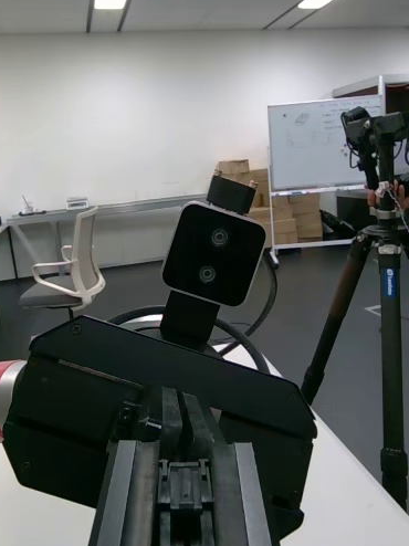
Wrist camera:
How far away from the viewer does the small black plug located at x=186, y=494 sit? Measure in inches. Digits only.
3.5
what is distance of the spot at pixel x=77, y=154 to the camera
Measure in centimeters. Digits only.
463.2
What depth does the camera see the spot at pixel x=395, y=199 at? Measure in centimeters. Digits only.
94.6
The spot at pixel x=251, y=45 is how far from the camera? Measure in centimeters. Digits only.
490.0
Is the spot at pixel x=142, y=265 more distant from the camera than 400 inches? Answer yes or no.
No.
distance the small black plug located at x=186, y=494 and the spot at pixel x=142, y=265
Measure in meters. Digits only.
5.081
